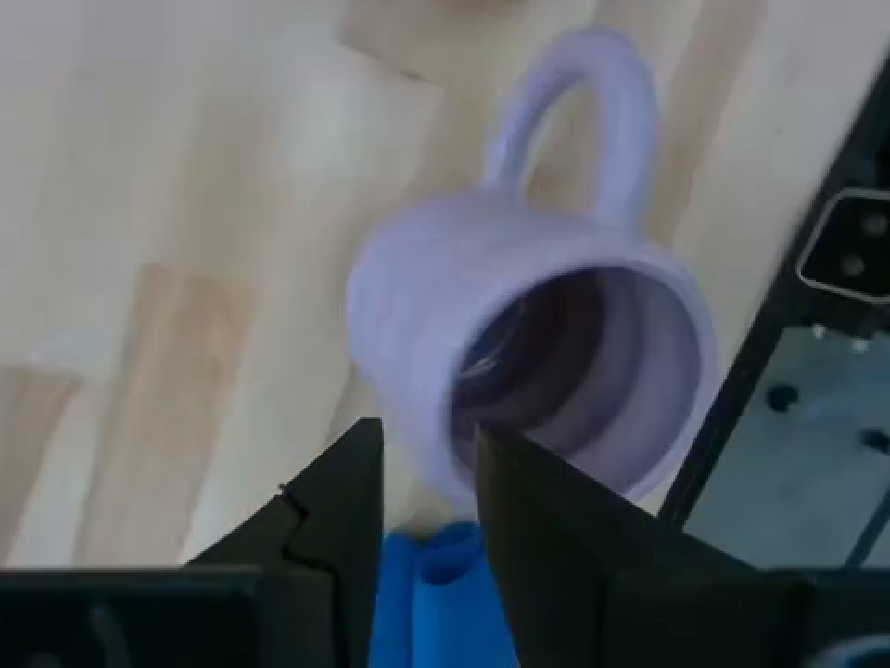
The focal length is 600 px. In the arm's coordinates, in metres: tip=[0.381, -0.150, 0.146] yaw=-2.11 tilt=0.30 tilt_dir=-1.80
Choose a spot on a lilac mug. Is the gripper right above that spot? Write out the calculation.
Lilac mug: at (529, 321)
Going straight down, the gripper lands at: (304, 301)
Error right in the image ≈ 0.086 m
Error up in the image ≈ -0.008 m
Image right, in the arm's axes = (cos(yaw), sin(yaw)) = (cos(-2.11), sin(-2.11)) = (-0.513, -0.858)
Image up, in the arm's axes = (-sin(yaw), cos(yaw)) = (0.858, -0.513)
Move = error right · image right + error up · image up = 0.086 · (-0.513, -0.858) + (-0.008) · (0.858, -0.513) = (-0.051, -0.070) m
Target = tip + move = (0.381, -0.150) + (-0.051, -0.070) = (0.330, -0.220) m
Length of the move = √((-0.051)² + (-0.070)²) = 0.087 m
Lined up (within 0.02 m)? 0.087 ≥ 0.02, so no
